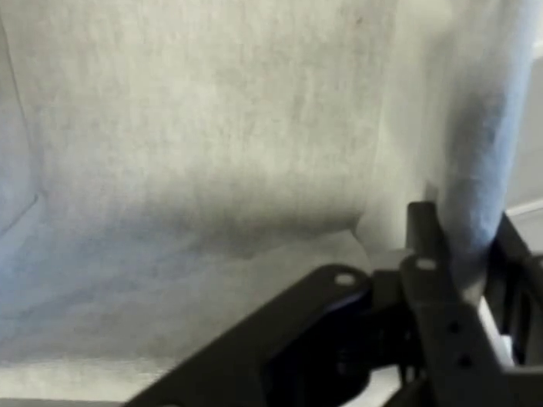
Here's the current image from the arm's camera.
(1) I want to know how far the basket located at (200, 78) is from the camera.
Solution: 8.7 inches
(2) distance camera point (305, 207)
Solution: 9.3 inches
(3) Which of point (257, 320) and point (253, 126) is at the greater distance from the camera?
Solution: point (253, 126)
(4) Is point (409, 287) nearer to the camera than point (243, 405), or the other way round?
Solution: point (243, 405)
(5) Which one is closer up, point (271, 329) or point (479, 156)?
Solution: point (271, 329)
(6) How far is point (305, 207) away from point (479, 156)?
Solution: 4.5 inches
